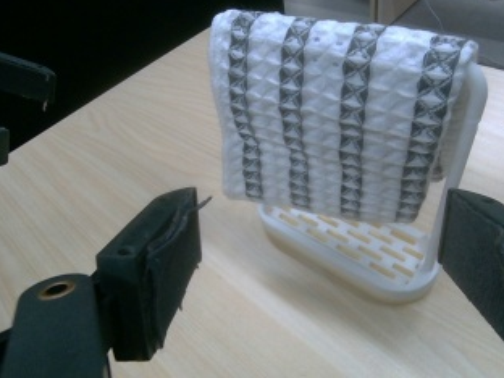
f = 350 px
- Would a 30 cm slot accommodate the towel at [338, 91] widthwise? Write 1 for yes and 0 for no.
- 1
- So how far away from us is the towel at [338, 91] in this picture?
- 0.172 m.
